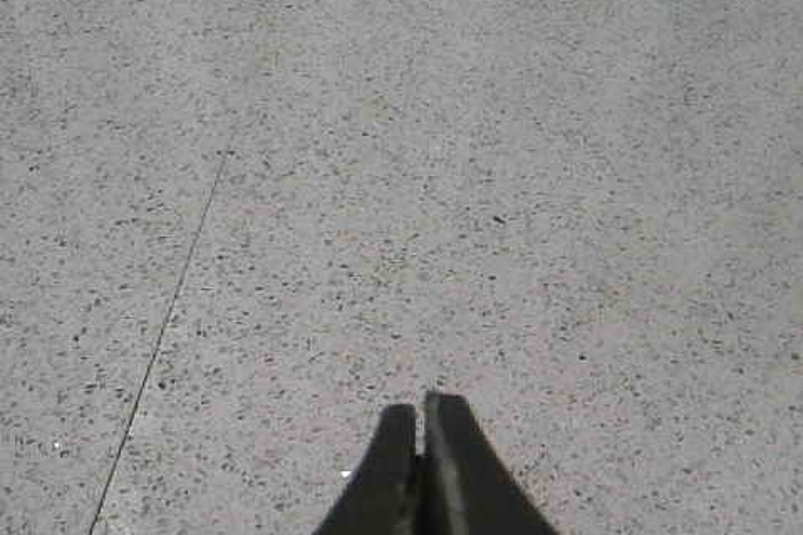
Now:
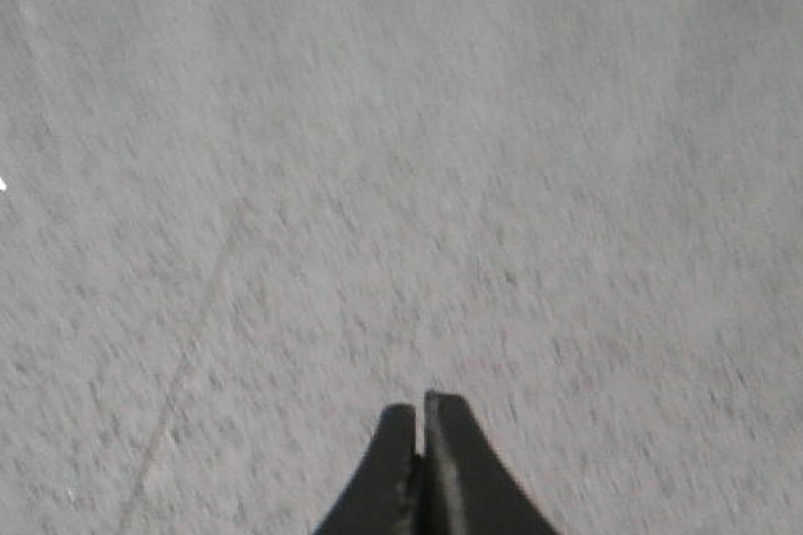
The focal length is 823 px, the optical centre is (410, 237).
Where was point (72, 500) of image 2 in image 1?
[59, 451]
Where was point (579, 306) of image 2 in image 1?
[568, 247]
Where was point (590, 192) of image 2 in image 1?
[581, 132]
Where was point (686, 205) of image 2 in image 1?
[678, 143]
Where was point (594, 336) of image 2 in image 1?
[582, 277]
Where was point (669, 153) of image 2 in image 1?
[662, 91]
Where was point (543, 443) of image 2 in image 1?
[531, 384]
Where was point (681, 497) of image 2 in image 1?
[668, 434]
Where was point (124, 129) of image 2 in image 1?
[104, 79]
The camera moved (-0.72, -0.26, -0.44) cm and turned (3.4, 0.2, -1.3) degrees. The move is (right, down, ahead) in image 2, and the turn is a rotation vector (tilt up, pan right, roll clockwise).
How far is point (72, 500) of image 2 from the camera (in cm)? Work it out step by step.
Same point in image 1: (59, 451)
Lens distortion: small
Without the rotation = (59, 451) rotated by (-3.4, -0.2, 1.3) degrees = (44, 496)
Parallax in x = 44 - 72 = -28 px
Pixels from centre = 44 - 410 = -366 px
Depth = (focal length × move right - pixels from centre × move ahead) / parallax = (823 × (-0.72) - (-366) × (-0.44)) / (-28) = (-592.56 - 161.04) / (-28) = -753.6 / (-28) = 26.9 cm
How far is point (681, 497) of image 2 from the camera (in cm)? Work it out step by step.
Same point in image 1: (668, 434)
Lens distortion: small
Without the rotation = (668, 434) rotated by (-3.4, -0.2, 1.3) degrees = (664, 492)
Parallax in x = 664 - 681 = -17 px
Pixels from centre = 664 - 410 = 254 px
Depth = (focal length × move right - pixels from centre × move ahead) / parallax = (823 × (-0.72) - 254 × (-0.44)) / (-17) = (-592.56 - (-111.76)) / (-17) = -480.8 / (-17) = 28.3 cm
